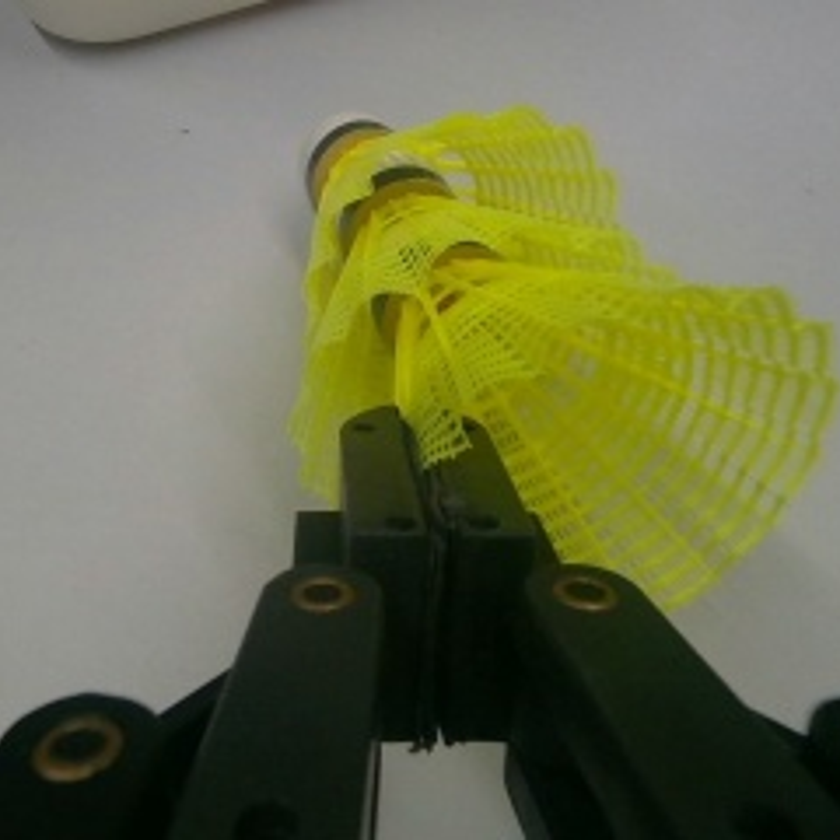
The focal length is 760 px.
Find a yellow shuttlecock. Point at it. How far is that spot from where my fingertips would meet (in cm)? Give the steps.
Where the fingertips would meet: pixel (402, 464), depth: about 11.2 cm
Yellow shuttlecock: pixel (645, 383), depth: about 13.5 cm
Forward = object depth - fingertip depth = 13.5 - 11.2 = 2.3 cm
Right of the fingertips: about 4.5 cm
Down from the fingertips: about -1.3 cm
Straight-line distance = sqrt(forward^2 + right^2 + down^2) = sqrt(2.3^2 + 4.5^2 + (-1.3)^2) = 5.2 cm
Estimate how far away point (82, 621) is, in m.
0.136
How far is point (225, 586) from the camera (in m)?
0.140
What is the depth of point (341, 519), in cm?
9.1
